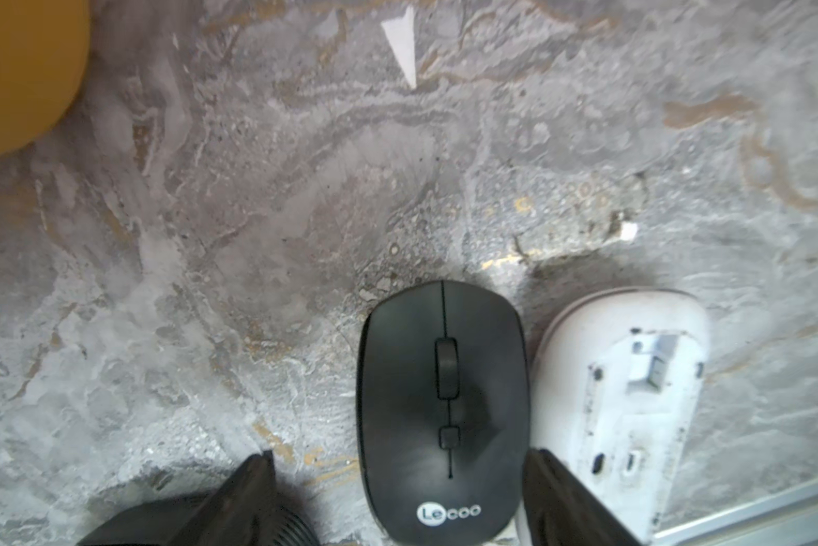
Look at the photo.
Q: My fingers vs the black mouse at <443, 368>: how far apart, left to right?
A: right: 1.3 cm
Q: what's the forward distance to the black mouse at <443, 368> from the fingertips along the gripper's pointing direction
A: 1.4 cm
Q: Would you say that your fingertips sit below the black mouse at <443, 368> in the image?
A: yes
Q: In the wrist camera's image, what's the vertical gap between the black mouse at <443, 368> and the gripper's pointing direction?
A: up: 1.9 cm
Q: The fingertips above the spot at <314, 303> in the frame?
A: no
